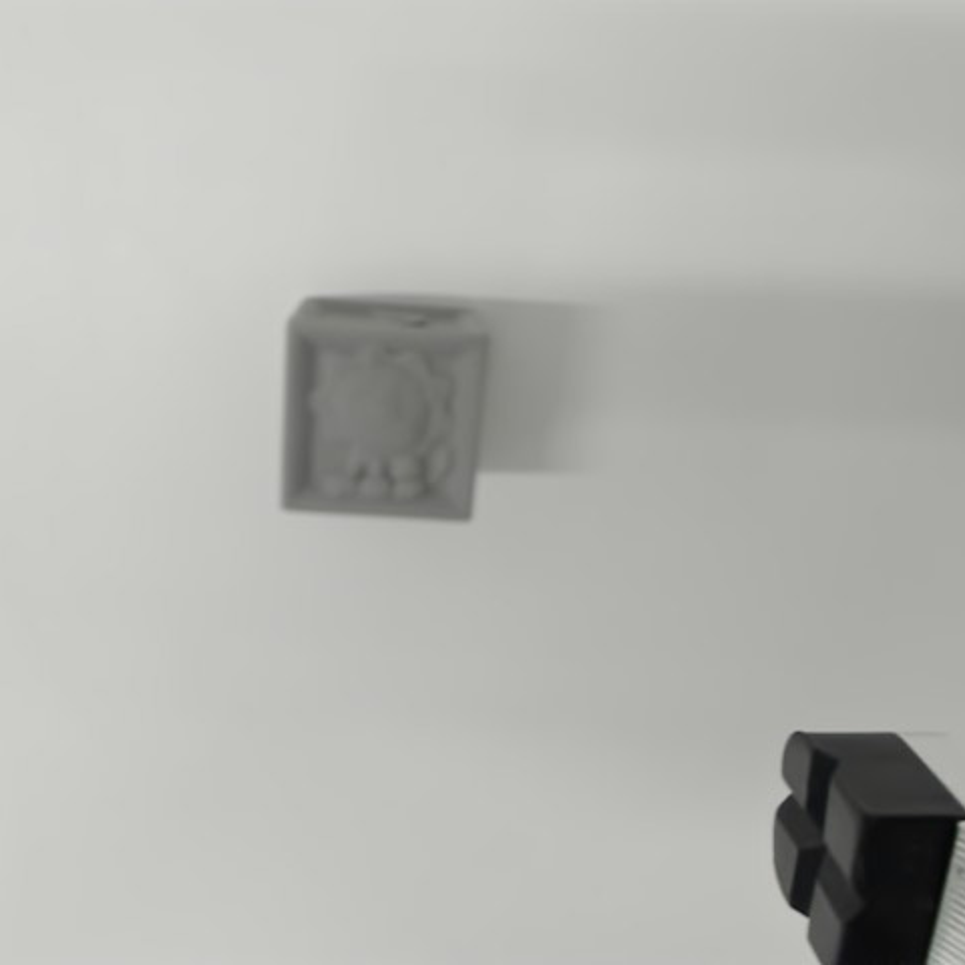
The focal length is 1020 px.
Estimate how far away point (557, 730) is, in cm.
35.9
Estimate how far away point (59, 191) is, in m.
0.309
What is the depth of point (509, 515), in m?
0.337
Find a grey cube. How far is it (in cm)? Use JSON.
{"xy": [384, 372], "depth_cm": 27.4}
